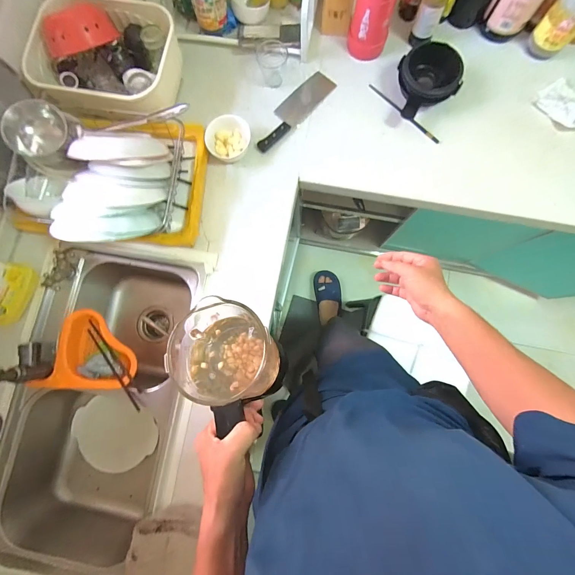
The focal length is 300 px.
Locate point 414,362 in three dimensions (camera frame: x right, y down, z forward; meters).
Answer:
(0.386, 0.228, 0.899)

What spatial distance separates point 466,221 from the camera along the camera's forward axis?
127.9 centimetres

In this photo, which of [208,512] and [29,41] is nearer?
[208,512]

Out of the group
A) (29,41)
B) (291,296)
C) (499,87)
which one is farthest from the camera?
(291,296)

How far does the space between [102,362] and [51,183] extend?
436 mm

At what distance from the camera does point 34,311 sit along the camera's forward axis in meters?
0.732

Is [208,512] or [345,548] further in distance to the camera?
[208,512]

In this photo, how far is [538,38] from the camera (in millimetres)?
722

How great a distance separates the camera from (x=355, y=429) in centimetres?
33.4

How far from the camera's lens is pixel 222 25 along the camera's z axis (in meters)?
0.750

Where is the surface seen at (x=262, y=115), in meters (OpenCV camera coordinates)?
(-0.066, -0.448, 0.769)

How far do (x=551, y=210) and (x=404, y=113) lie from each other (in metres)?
0.522

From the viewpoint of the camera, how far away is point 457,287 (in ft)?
4.631

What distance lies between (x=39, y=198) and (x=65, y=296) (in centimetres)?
23.5

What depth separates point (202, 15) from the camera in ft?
2.365

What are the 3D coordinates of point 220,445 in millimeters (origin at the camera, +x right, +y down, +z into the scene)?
(-82, 193, 363)

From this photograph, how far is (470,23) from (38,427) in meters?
1.504

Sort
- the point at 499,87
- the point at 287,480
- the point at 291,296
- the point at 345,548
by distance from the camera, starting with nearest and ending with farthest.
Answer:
the point at 345,548 < the point at 287,480 < the point at 499,87 < the point at 291,296

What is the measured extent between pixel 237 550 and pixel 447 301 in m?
0.424

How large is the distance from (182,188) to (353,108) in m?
0.484

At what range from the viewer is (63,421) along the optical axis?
0.803 metres

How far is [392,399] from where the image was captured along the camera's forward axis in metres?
0.431

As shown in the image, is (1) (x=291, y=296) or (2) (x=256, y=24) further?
(1) (x=291, y=296)
